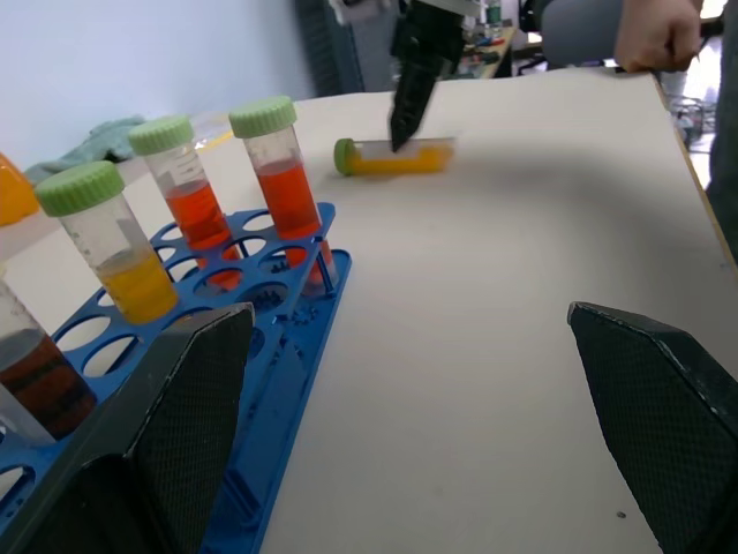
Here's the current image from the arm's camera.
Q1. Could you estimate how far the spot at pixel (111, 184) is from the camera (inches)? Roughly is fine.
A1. 8

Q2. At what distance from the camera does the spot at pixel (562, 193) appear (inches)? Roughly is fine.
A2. 14

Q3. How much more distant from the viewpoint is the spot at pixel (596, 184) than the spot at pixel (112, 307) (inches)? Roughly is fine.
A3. 4

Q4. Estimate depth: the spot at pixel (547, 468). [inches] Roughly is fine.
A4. 7

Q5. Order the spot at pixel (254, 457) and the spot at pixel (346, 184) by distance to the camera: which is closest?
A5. spot at pixel (254, 457)

